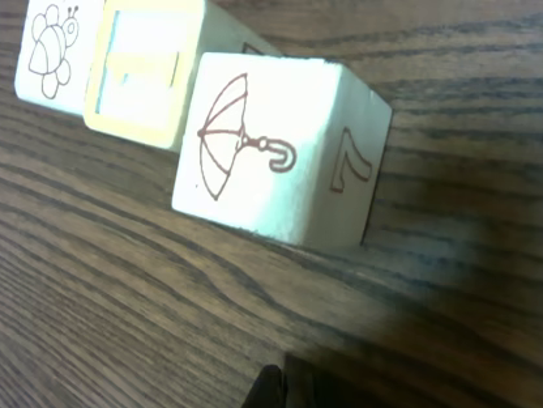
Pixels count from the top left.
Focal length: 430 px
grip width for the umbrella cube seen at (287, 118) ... 39 millimeters
